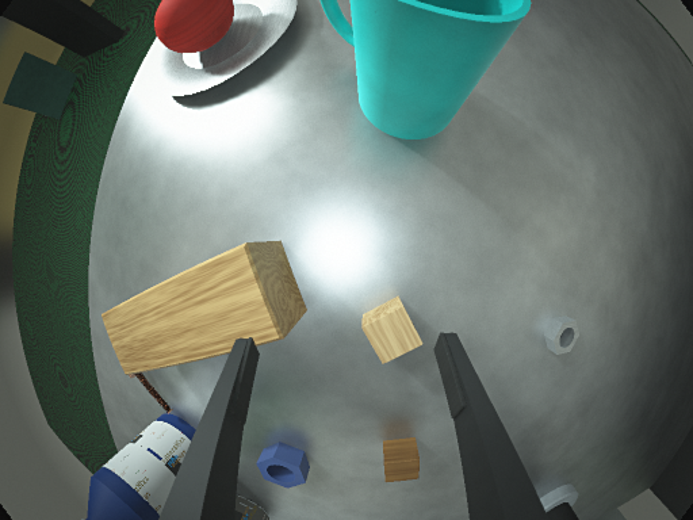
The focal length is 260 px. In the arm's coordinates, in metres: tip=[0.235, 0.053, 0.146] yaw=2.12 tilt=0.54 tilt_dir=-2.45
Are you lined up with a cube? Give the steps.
Cube: pixel (390, 331)
Where the gripper would land: (354, 304)
Offset right in the image ≈ 0.020 m
Offset up in the image ≈ -0.009 m
Image right, in the arm's axes = (cos(yaw), sin(yaw)) = (cos(2.12), sin(2.12)) = (-0.522, 0.853)
Image up, in the arm's axes = (-sin(yaw), cos(yaw)) = (-0.853, -0.522)
Move = offset right × image right + offset up × image up = 0.020 × (-0.522, 0.853) + (-0.009) × (-0.853, -0.522) = (-0.003, 0.022) m
New position = tip + move = (0.235, 0.053) + (-0.003, 0.022) = (0.232, 0.075) m
Distance to move = √((-0.003)² + 0.022²) = 0.022 m
Lined up (within 0.02 m)? 0.022 ≥ 0.02, so no
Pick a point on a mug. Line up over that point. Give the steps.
Mug: pixel (422, 56)
Where the gripper would land: (354, 304)
Offset right in the image ≈ 0.030 m
Offset up in the image ≈ 0.107 m
Image right, in the arm's axes = (cos(yaw), sin(yaw)) = (cos(2.12), sin(2.12)) = (-0.522, 0.853)
Image up, in the arm's axes = (-sin(yaw), cos(yaw)) = (-0.853, -0.522)
Move = offset right × image right + offset up × image up = 0.030 × (-0.522, 0.853) + 0.107 × (-0.853, -0.522) = (-0.107, -0.030) m
New position = tip + move = (0.235, 0.053) + (-0.107, -0.030) = (0.128, 0.023) m
Distance to move = √((-0.107)² + (-0.030)²) = 0.111 m
Lined up already (within 0.02 m)? 0.111 ≥ 0.02, so no
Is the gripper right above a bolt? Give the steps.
Bolt: pixel (152, 390)
Where the gripper would land: (354, 304)
Offset right in the image ≈ -0.191 m
Offset up in the image ≈ -0.090 m
Image right, in the arm's axes = (cos(yaw), sin(yaw)) = (cos(2.12), sin(2.12)) = (-0.522, 0.853)
Image up, in the arm's axes = (-sin(yaw), cos(yaw)) = (-0.853, -0.522)
Move = offset right × image right + offset up × image up = -0.191 × (-0.522, 0.853) + (-0.090) × (-0.853, -0.522) = (0.176, -0.116) m
New position = tip + move = (0.235, 0.053) + (0.176, -0.116) = (0.411, -0.063) m
Distance to move = √(0.176² + (-0.116)²) = 0.211 m
Lined up (within 0.02 m)? 0.211 ≥ 0.02, so no
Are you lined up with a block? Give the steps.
Block: pixel (207, 309)
Where the gripper would land: (354, 304)
Offset right in the image ≈ -0.071 m
Offset up in the image ≈ 0.010 m
Image right, in the arm's axes = (cos(yaw), sin(yaw)) = (cos(2.12), sin(2.12)) = (-0.522, 0.853)
Image up, in the arm's axes = (-sin(yaw), cos(yaw)) = (-0.853, -0.522)
Move = offset right × image right + offset up × image up = -0.071 × (-0.522, 0.853) + 0.010 × (-0.853, -0.522) = (0.029, -0.066) m
New position = tip + move = (0.235, 0.053) + (0.029, -0.066) = (0.264, -0.013) m
Distance to move = √(0.029² + (-0.066)²) = 0.072 m
Lined up (within 0.02 m)? 0.072 ≥ 0.02, so no
